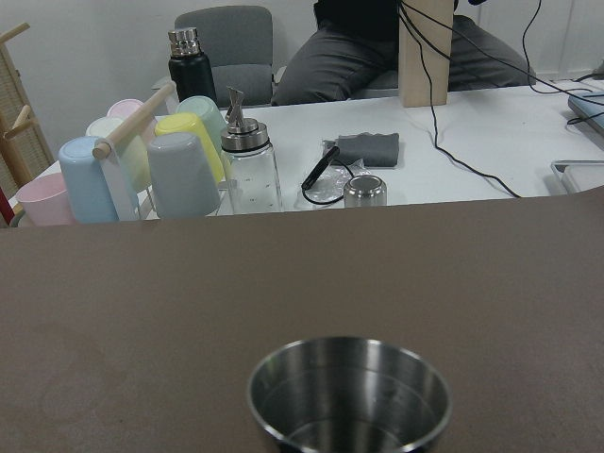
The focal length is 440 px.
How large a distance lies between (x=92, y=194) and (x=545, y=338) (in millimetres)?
447

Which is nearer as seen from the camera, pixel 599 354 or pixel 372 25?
pixel 599 354

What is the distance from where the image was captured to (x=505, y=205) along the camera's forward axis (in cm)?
40.6

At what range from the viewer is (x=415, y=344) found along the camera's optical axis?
0.280m

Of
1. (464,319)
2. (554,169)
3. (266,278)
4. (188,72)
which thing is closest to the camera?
(464,319)

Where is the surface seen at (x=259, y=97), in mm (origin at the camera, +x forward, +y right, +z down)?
(2015, -199, -603)

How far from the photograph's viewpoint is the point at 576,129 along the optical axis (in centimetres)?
79.0

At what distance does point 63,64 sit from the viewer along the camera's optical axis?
7.084ft

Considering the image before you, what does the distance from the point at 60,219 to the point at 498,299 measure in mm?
501

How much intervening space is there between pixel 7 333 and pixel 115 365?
10.4 cm

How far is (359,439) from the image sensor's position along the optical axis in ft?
0.742

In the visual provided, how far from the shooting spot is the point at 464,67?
3.656 feet

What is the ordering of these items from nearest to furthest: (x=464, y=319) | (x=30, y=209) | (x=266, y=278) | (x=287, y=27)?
(x=464, y=319) < (x=266, y=278) < (x=30, y=209) < (x=287, y=27)

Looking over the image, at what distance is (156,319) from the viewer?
32.3 cm

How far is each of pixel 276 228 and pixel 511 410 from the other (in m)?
0.242

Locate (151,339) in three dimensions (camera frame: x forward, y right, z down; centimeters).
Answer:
(30.7, -10.6, 7.7)

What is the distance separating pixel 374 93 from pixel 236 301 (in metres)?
1.047

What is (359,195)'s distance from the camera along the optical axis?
567mm

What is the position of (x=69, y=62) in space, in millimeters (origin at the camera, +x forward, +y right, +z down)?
(2154, -1147, -819)

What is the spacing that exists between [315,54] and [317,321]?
100.1cm

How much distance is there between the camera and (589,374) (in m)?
0.250

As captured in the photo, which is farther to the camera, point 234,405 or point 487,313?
point 487,313

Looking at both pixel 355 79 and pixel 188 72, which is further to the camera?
pixel 355 79
